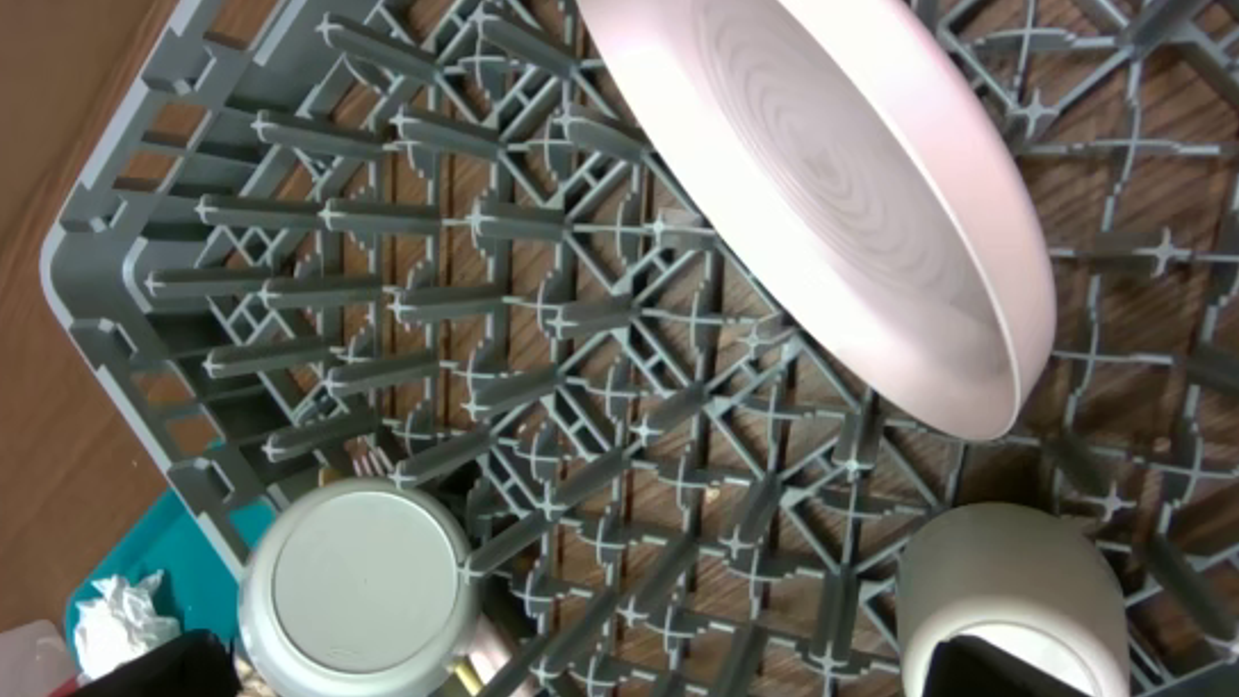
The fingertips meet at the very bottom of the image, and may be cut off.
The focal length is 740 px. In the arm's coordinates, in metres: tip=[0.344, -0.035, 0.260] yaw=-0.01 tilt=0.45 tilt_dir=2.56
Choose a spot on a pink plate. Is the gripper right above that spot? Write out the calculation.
Pink plate: at (825, 140)
Going straight down, the gripper lands at: (801, 380)
Offset right in the picture: about 0.009 m
Offset up in the picture: about 0.096 m
Picture right, in the arm's axes = (cos(yaw), sin(yaw)) = (cos(-0.01), sin(-0.01)) = (1.000, -0.010)
Picture up, in the arm's axes = (-sin(yaw), cos(yaw)) = (0.010, 1.000)
Move = offset right * picture right + offset up * picture up = 0.009 * (1.000, -0.010) + 0.096 * (0.010, 1.000) = (0.010, 0.096) m
Target = tip + move = (0.344, -0.035) + (0.010, 0.096) = (0.354, 0.061) m
Length of the move = sqrt(0.010^2 + 0.096^2) = 0.097 m
Lined up (within 0.02 m)? 0.097 >= 0.02, so no
